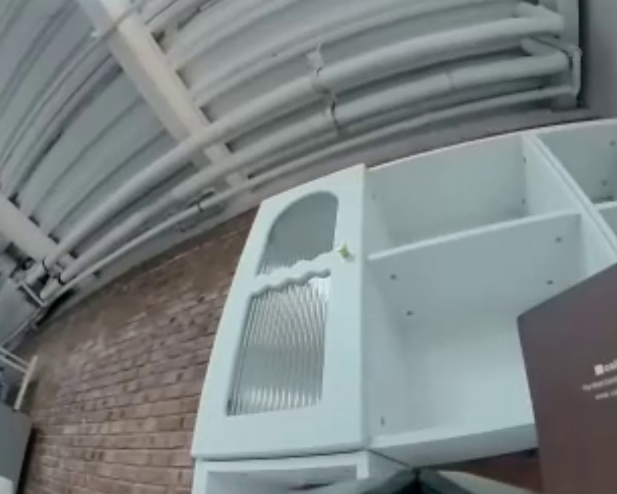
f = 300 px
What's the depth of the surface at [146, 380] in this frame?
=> 117 centimetres.
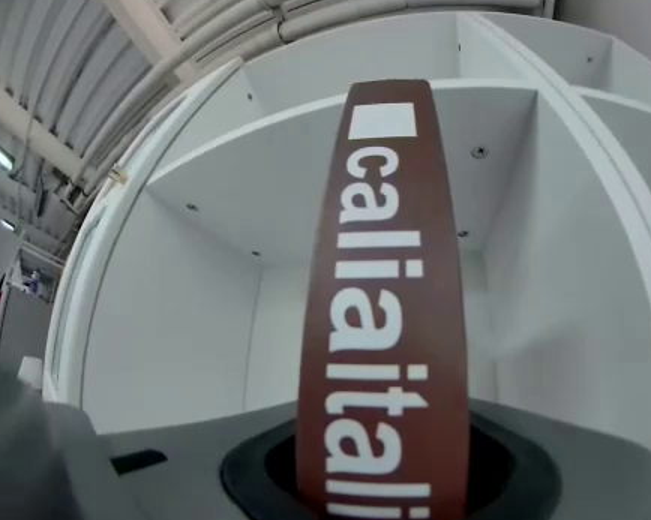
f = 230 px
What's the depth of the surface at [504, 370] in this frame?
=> 18 centimetres.
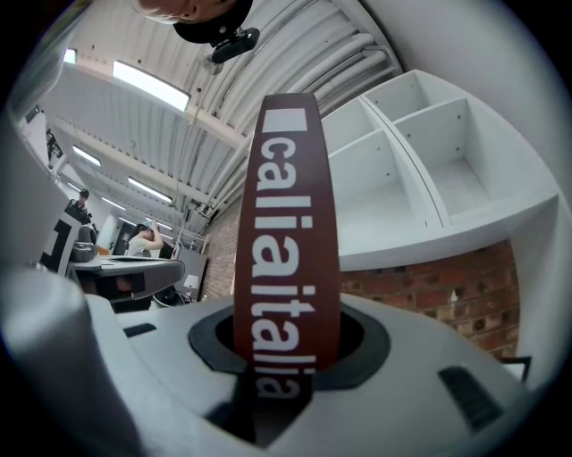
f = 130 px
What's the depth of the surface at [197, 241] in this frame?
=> 259 centimetres.
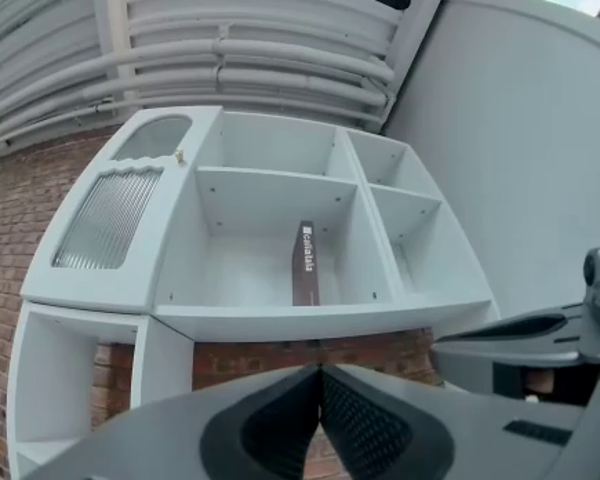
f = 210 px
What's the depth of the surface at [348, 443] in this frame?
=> 7 centimetres.
